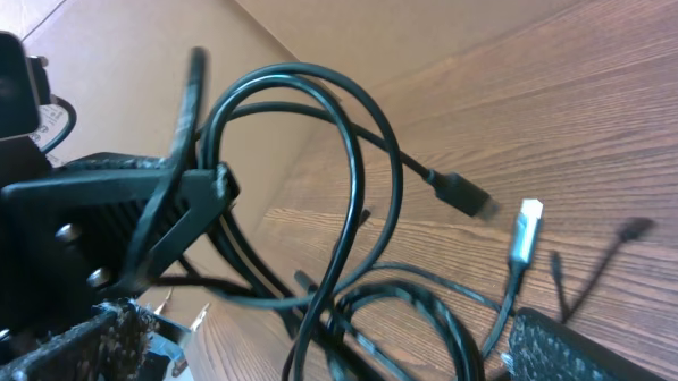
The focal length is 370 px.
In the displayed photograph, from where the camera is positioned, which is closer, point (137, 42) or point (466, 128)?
point (466, 128)

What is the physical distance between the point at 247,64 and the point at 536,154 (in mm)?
827

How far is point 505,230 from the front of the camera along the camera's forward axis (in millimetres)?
403

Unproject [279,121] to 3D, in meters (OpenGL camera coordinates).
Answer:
(-0.174, 0.202, -1.084)

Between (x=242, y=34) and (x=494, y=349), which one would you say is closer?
(x=494, y=349)

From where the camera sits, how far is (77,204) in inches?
5.41

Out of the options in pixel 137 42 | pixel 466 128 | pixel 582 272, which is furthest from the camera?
pixel 137 42

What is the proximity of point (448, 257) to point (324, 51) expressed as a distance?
2.226 ft

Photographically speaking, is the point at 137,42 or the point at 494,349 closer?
the point at 494,349

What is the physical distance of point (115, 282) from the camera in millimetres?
148

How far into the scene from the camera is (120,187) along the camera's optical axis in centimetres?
13.8

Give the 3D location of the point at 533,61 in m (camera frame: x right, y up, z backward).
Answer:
(0.280, 0.186, -0.532)

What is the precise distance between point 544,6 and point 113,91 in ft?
2.97

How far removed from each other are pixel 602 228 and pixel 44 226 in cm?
39.5

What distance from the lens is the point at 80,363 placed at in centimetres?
6.8

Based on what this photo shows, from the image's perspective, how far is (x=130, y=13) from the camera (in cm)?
88.3

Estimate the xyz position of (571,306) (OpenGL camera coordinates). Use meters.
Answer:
(0.196, -0.098, -0.311)

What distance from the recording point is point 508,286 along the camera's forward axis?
0.36 meters

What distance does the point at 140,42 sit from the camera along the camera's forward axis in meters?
0.89

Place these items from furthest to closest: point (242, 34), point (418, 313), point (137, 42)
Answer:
point (242, 34) → point (137, 42) → point (418, 313)

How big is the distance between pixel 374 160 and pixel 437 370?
430 mm

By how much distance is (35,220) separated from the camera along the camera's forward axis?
0.14 m

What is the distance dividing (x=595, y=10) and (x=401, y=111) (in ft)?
1.16
